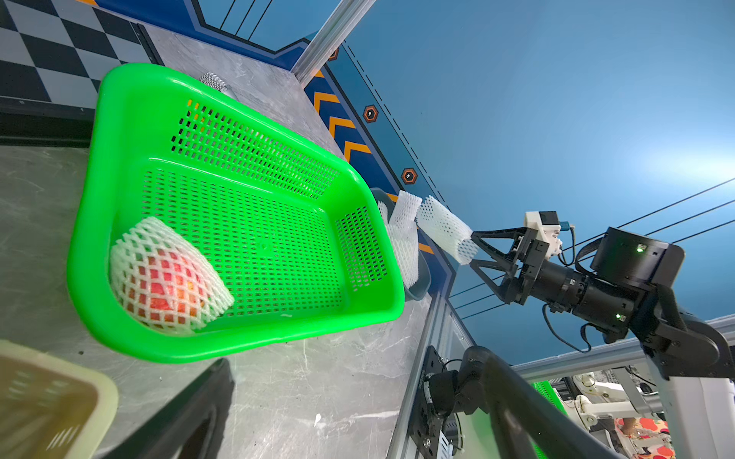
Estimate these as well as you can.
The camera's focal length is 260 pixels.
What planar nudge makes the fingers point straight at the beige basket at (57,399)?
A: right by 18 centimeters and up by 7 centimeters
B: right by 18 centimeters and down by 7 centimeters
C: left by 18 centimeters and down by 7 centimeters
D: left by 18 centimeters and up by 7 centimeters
C
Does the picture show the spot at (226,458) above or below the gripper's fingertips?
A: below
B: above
A
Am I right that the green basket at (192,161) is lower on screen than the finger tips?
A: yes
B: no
B
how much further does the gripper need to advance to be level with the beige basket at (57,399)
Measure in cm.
3 centimeters.
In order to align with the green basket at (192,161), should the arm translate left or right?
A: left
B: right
A
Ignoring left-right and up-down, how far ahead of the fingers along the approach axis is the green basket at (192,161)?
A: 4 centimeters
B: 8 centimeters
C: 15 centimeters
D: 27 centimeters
D
